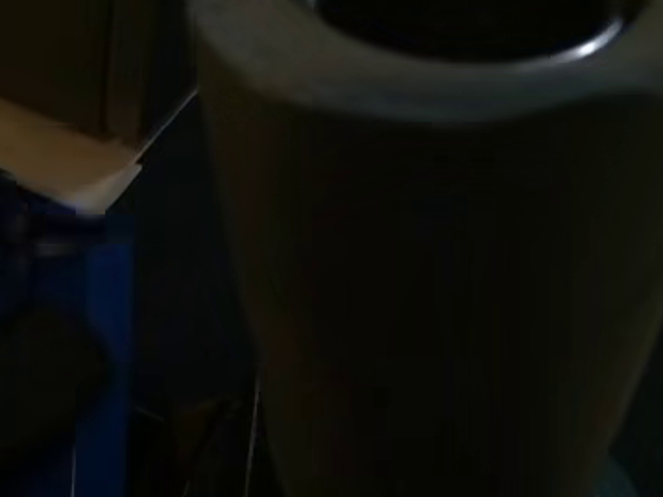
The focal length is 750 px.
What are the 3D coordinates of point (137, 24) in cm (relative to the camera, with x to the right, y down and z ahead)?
(-24.7, -28.3, 93.7)

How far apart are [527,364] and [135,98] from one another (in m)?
1.037

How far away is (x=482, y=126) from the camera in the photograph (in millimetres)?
38

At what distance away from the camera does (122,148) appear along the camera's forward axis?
1.116 m

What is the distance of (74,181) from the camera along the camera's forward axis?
3.437 ft

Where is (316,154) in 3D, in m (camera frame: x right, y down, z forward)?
(-0.001, -0.005, 0.041)

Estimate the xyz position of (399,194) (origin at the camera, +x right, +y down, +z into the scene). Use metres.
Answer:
(0.004, -0.003, 0.041)

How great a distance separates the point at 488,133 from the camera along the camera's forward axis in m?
0.038

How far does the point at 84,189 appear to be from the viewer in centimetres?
104.5

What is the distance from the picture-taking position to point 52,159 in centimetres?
106.5

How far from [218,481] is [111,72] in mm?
1009

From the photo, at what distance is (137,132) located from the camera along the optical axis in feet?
3.523

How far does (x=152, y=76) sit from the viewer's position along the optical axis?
1.022m

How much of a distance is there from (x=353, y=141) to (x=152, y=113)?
1110 mm

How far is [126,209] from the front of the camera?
1.038m

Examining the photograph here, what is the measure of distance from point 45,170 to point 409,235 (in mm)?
1090

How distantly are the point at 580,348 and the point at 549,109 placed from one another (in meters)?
0.018
